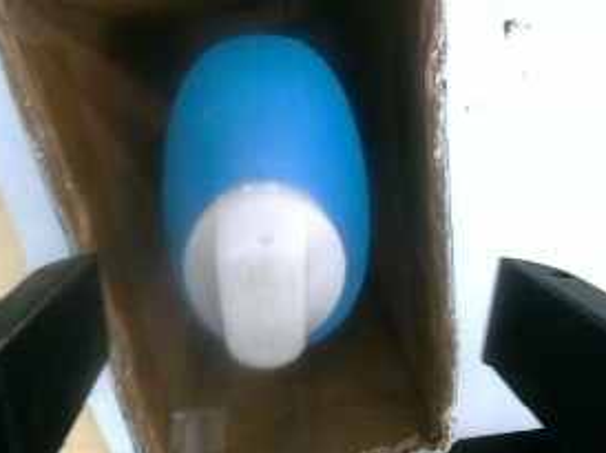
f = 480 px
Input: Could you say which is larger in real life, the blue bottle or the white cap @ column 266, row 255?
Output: The blue bottle
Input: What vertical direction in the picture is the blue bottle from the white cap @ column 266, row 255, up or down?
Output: Up
